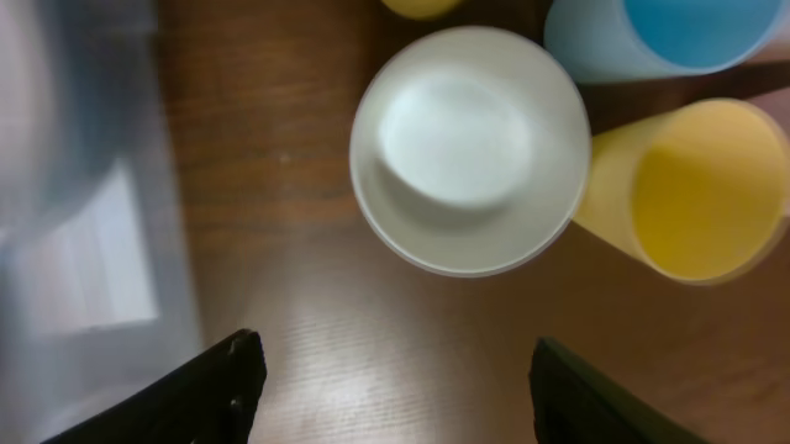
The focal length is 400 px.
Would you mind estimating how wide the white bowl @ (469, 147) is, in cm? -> Roughly 11.8 cm
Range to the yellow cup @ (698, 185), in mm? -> Roughly 198 mm
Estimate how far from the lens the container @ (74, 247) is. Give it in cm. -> Roughly 22.6 cm
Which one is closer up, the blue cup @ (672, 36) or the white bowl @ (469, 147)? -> The blue cup
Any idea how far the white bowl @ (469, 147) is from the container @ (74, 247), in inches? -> Roughly 9.3 in
